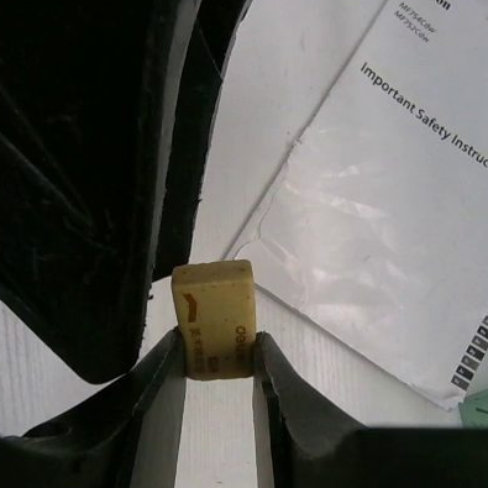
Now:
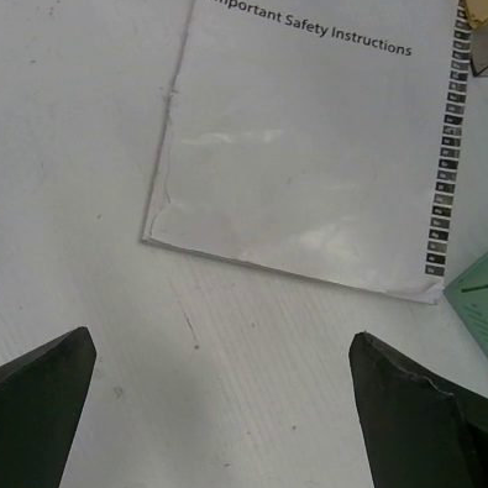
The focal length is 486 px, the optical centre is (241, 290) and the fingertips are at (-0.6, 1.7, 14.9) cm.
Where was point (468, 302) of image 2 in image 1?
[478, 420]
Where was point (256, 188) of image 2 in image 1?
[335, 252]
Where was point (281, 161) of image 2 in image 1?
[366, 236]
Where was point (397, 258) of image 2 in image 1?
[432, 360]
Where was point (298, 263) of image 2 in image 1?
[345, 331]
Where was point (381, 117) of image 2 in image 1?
[465, 231]
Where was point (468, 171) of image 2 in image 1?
out of view
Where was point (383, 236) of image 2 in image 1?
[427, 336]
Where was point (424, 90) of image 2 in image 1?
out of view
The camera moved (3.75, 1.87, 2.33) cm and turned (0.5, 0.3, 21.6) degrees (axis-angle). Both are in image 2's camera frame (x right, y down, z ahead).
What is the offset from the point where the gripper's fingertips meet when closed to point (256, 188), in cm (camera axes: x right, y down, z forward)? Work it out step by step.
Same point in image 1: (335, 252)
Lens distortion: small
Corrected for the turn = (335, 252) rotated by (-0.5, -0.3, -21.6) degrees = (313, 225)
Parallax in x = 313 − 256 = 57 px
Pixels from centre = 313 − 241 = 72 px
Depth = (focal length × move right − pixels from centre × move ahead) ÷ parallax = (486 × 3.75 − 72 × 2.33) ÷ 57 = (1822.5 − 167.76) ÷ 57 = 1654.74 ÷ 57 = 29.0 cm
Right of the camera = (x − centre x) × depth ÷ focal length = (256 − 241) × 29.0 ÷ 486 = 0.9 cm
Down from the camera = (y − centre y) × depth ÷ focal length = (188 − 290) × 29.0 ÷ 486 = -6.1 cm
From the fingertips = (right, down, depth) − fingertips = (0.9, -6.1, 29.0) − (-0.6, 1.7, 14.9) = (1.5, -7.8, 14.1) cm
If I closed now, would that point be between the fingertips? no
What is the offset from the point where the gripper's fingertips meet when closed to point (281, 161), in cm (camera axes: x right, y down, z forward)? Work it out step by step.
Same point in image 1: (366, 236)
Lens distortion: small
Corrected for the turn = (366, 236) rotated by (-0.5, -0.3, -21.6) degrees = (335, 199)
Parallax in x = 335 − 281 = 54 px
Pixels from centre = 335 − 241 = 94 px
Depth = (focal length × move right − pixels from centre × move ahead) ÷ parallax = (486 × 3.75 − 94 × 2.33) ÷ 54 = (1822.5 − 219.02) ÷ 54 = 1603.48 ÷ 54 = 29.7 cm
Right of the camera = (x − centre x) × depth ÷ focal length = (281 − 241) × 29.7 ÷ 486 = 2.4 cm
Down from the camera = (y − centre y) × depth ÷ focal length = (161 − 290) × 29.7 ÷ 486 = -7.9 cm
From the fingertips = (right, down, depth) − fingertips = (2.4, -7.9, 29.7) − (-0.6, 1.7, 14.9) = (3.0, -9.6, 14.8) cm
If I closed now, would that point be between the fingertips? no
